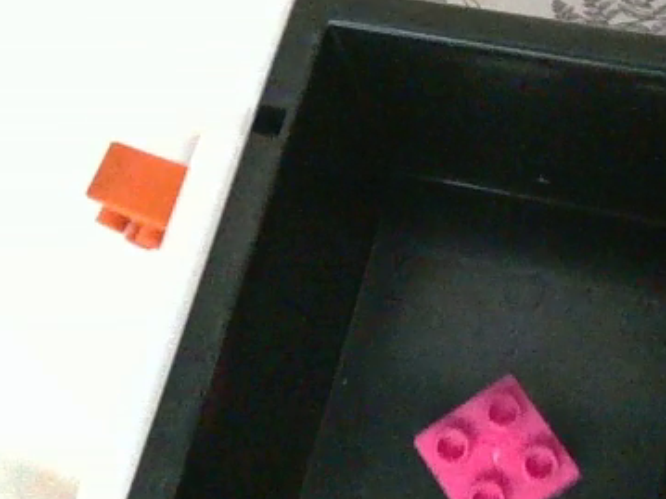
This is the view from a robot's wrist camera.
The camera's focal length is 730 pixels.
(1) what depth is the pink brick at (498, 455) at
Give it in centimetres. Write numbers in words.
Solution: Nineteen centimetres.
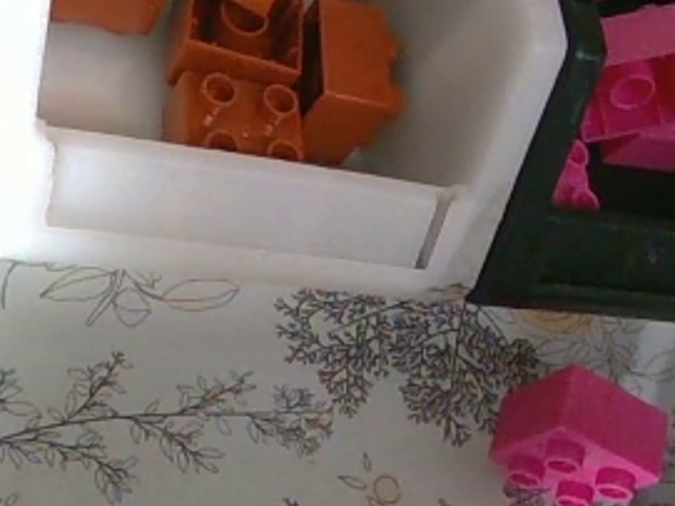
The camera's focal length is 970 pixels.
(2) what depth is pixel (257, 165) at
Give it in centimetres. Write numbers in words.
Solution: Twenty-one centimetres.
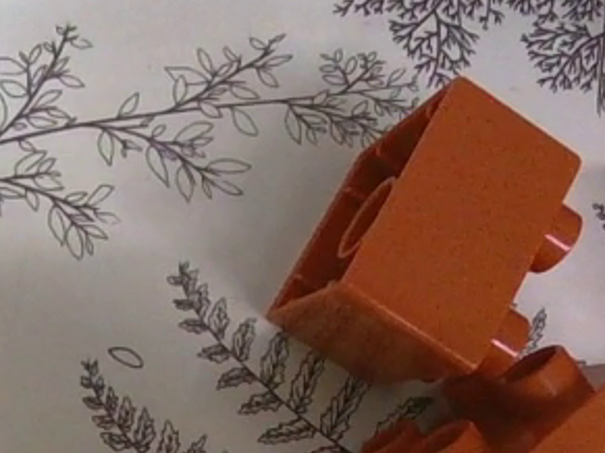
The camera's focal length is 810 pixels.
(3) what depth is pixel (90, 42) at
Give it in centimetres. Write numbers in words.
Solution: Twelve centimetres.
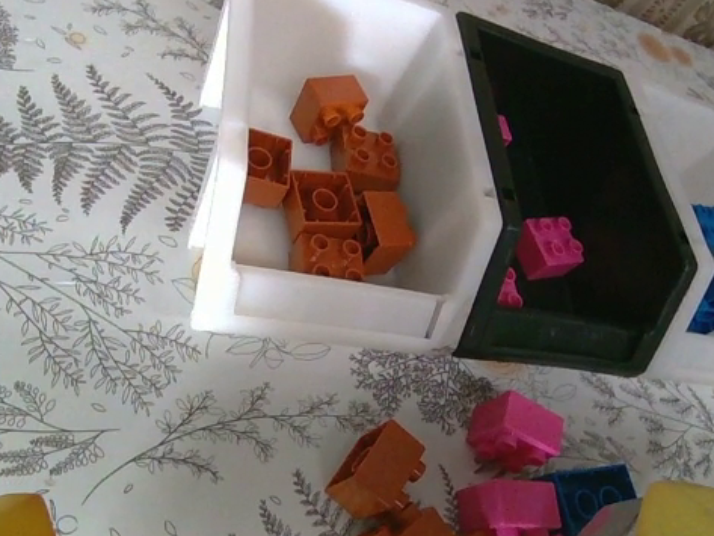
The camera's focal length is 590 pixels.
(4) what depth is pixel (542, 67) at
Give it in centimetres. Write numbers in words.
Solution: Thirty-five centimetres.
